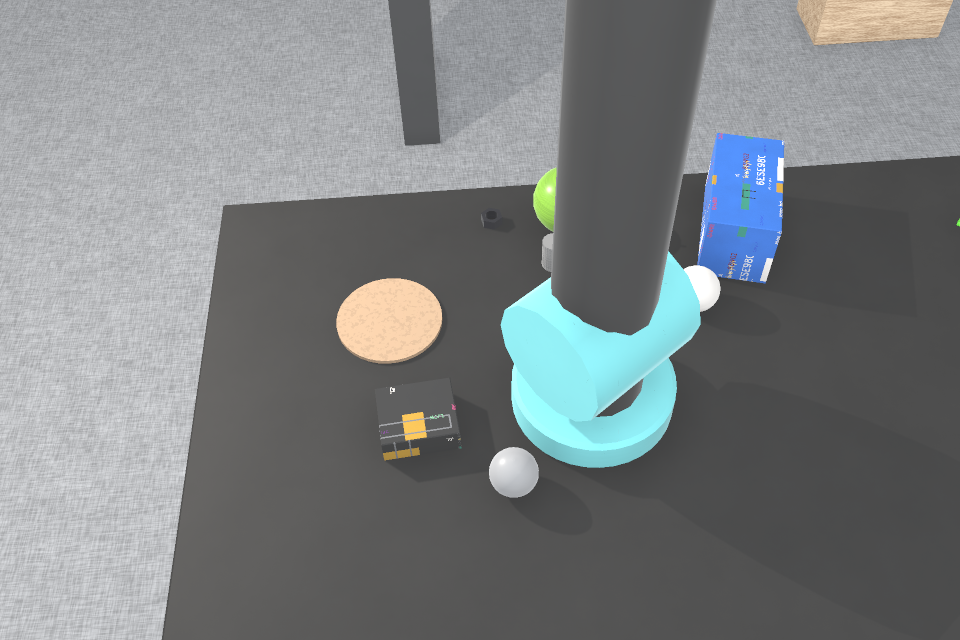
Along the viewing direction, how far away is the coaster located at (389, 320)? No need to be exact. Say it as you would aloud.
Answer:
Eighty-eight centimetres.
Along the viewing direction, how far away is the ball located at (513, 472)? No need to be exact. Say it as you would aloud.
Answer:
Seventy-four centimetres.
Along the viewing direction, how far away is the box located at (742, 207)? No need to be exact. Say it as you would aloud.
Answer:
Eighty-six centimetres.
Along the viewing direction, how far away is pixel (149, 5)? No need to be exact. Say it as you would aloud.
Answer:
Two hundred sixty-eight centimetres.
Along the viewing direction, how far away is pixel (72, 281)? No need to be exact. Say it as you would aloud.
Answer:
Two hundred three centimetres.
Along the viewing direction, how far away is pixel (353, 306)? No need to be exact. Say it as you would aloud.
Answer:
Eighty-nine centimetres.
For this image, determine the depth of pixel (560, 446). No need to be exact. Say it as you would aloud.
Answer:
Seventy-six centimetres.
